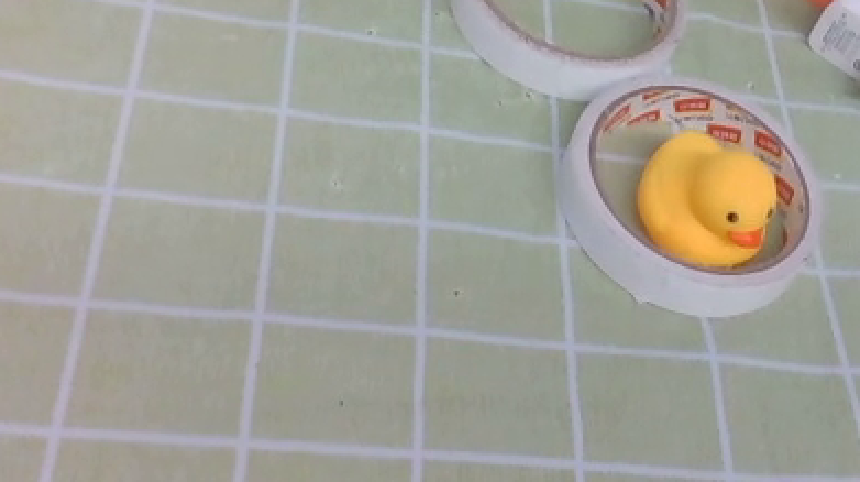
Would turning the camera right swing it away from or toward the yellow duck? toward
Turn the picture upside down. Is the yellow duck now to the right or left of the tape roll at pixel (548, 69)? left
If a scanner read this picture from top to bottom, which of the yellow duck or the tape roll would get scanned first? the tape roll
